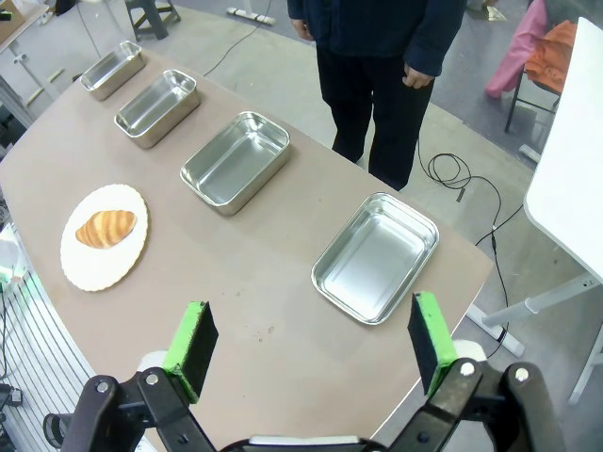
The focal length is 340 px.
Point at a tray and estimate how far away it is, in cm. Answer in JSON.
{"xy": [367, 268], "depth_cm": 52.4}
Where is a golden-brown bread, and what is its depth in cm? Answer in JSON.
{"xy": [107, 228], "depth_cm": 56.4}
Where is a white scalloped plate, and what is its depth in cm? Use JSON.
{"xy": [92, 268], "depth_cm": 56.1}
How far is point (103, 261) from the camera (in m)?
0.566
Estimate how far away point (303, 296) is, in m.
0.517
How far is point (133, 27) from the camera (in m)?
2.277
